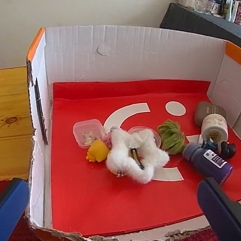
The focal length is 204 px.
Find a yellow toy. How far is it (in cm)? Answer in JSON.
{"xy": [97, 151], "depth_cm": 20.6}
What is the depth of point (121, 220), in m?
0.162
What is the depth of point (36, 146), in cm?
16.9
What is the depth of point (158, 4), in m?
1.139
